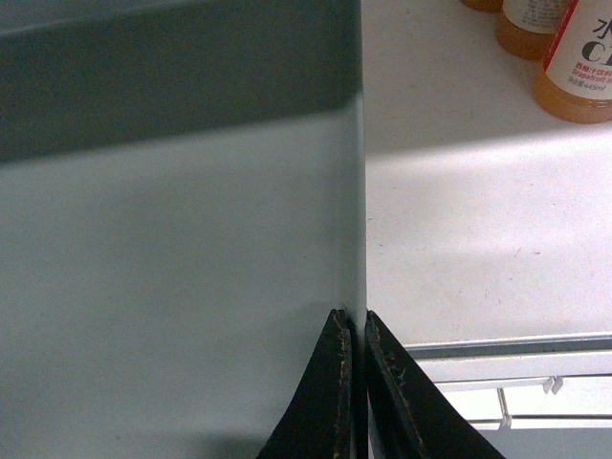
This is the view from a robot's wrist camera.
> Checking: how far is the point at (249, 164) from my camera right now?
~12.9cm
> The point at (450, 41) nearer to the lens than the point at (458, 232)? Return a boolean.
false
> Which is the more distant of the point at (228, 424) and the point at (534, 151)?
the point at (534, 151)
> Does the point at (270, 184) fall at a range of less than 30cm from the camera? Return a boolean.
true
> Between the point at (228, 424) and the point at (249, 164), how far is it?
~8.0cm
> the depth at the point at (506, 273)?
~21.9cm
